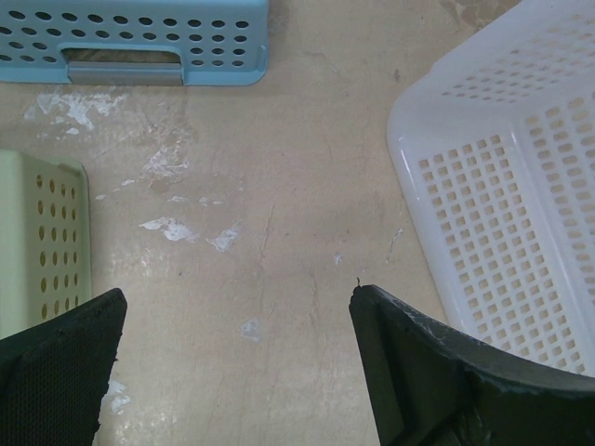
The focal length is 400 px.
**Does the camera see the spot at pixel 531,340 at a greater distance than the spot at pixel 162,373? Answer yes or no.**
Yes

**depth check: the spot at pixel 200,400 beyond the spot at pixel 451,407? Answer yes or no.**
Yes

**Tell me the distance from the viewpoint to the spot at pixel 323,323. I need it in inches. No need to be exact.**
12 in

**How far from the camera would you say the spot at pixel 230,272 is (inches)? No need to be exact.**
12 in

